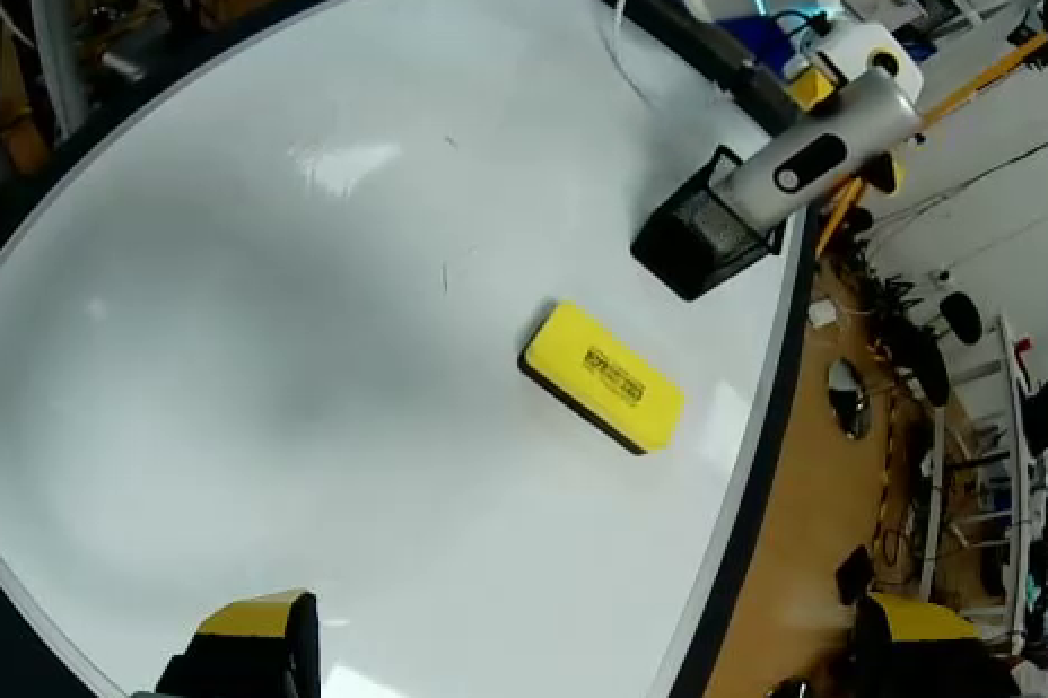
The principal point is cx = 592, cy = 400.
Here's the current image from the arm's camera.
Give me the signed offset of the yellow eraser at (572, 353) from the camera along each of the axes x right, y down, z forward, in mm.
Answer: (-9, -27, 290)
